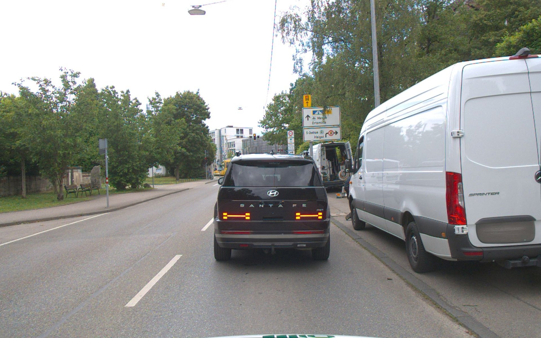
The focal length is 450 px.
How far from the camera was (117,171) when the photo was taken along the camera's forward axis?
3338 centimetres

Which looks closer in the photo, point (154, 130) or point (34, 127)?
point (34, 127)

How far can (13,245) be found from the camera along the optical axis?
34.7 ft

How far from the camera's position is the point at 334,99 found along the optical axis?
26361 millimetres

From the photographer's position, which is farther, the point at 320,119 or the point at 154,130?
the point at 154,130

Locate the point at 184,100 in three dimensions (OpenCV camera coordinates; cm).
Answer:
(-1192, -829, 6009)

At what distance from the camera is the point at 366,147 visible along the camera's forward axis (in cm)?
952

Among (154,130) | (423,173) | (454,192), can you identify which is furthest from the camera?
(154,130)

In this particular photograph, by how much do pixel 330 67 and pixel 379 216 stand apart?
50.3ft

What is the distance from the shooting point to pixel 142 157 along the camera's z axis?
33632mm

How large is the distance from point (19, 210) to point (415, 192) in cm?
1784

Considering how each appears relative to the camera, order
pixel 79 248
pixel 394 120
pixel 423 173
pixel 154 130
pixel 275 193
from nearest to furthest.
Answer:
1. pixel 423 173
2. pixel 275 193
3. pixel 394 120
4. pixel 79 248
5. pixel 154 130

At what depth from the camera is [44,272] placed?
23.0 ft

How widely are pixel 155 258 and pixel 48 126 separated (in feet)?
54.7

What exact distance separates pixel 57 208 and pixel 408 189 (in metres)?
17.5

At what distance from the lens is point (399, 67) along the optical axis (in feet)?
63.1

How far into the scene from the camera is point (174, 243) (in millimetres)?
9095

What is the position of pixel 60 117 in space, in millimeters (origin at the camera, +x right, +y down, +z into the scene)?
(-11065, -2416, 23444)

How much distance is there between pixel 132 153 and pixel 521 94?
32.7 meters

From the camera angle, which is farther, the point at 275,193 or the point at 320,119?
the point at 320,119

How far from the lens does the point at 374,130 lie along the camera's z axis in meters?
8.90

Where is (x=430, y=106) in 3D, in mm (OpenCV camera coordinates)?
(2023, -746, 5900)

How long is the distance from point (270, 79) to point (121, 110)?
11.9m
